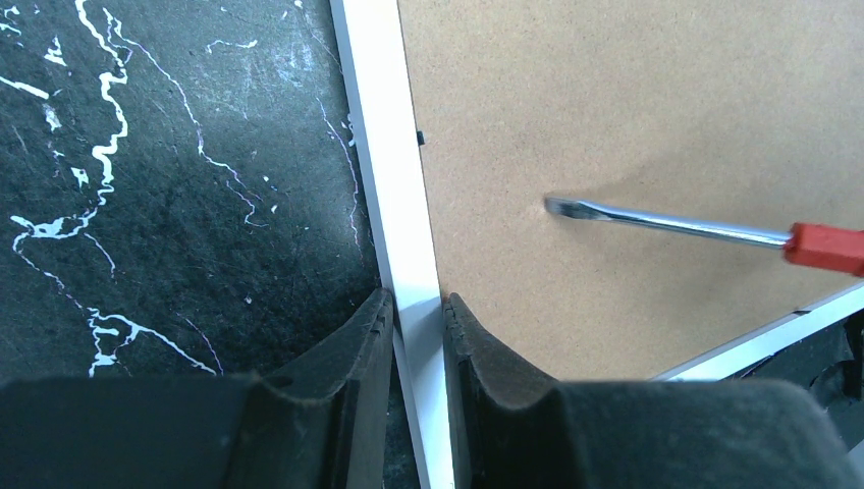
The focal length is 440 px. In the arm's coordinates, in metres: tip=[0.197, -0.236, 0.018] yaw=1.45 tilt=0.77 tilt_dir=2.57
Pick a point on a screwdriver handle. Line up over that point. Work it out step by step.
Screwdriver handle: pixel (823, 247)
Going straight down, the gripper lands at: (417, 301)
Gap right in the picture ≈ 0.097 m
Gap up in the picture ≈ 0.023 m
Picture right, in the arm's axes = (cos(yaw), sin(yaw)) = (cos(1.45), sin(1.45)) = (0.121, 0.993)
Picture up, in the arm's axes = (-sin(yaw), cos(yaw)) = (-0.993, 0.121)
Move = gap right × picture right + gap up × picture up = 0.097 × (0.121, 0.993) + 0.023 × (-0.993, 0.121) = (-0.011, 0.099) m
New position = tip + move = (0.197, -0.236) + (-0.011, 0.099) = (0.186, -0.137) m
Length of the move = √((-0.011)² + 0.099²) = 0.100 m
Lined up before moving (within 0.02 m)? 0.100 ≥ 0.02, so no
